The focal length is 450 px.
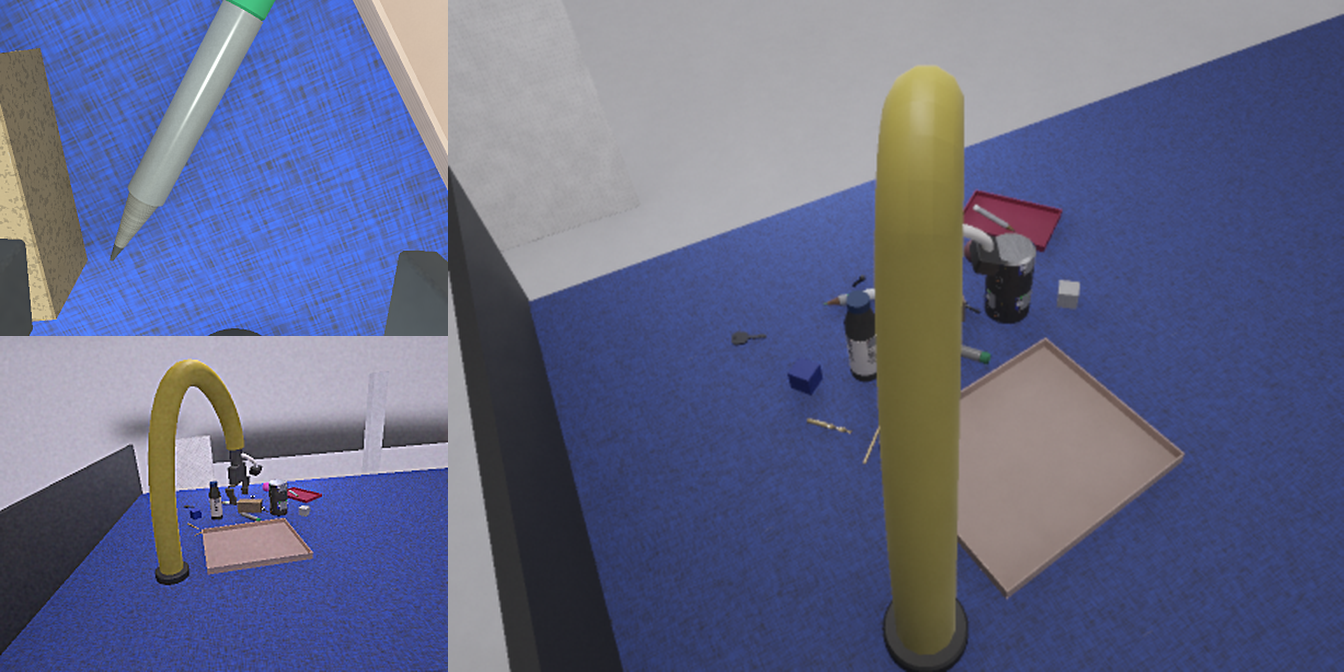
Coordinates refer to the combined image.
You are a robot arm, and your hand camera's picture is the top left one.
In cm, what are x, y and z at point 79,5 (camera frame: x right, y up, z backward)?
(-5.3, 6.0, -16.2)

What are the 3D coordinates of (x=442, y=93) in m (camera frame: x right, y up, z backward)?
(0.082, 0.028, -0.172)

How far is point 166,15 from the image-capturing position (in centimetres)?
16.3

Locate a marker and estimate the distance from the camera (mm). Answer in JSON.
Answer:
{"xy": [196, 99], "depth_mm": 157}

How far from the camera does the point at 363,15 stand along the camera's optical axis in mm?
163

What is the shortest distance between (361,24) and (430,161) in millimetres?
62

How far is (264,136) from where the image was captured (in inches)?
7.02

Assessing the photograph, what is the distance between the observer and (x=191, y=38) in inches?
6.54

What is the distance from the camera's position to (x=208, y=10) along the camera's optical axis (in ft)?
0.536

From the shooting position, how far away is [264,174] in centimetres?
18.3

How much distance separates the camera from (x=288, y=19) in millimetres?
165

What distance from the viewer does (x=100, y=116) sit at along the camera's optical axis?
174 millimetres
